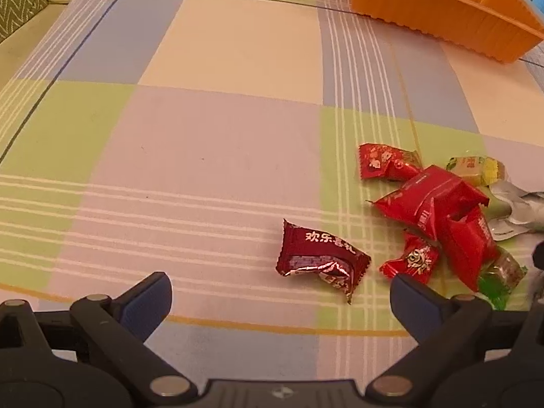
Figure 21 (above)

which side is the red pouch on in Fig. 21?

right

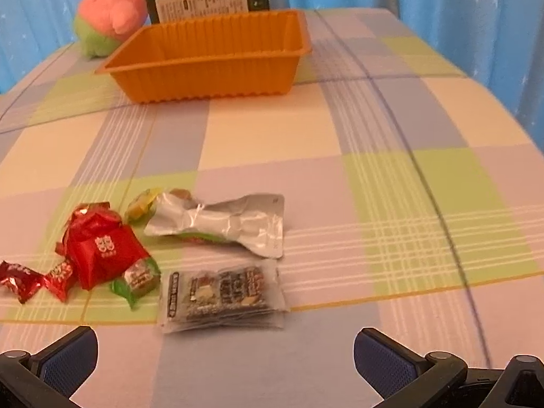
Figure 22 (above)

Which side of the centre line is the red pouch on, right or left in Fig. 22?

left

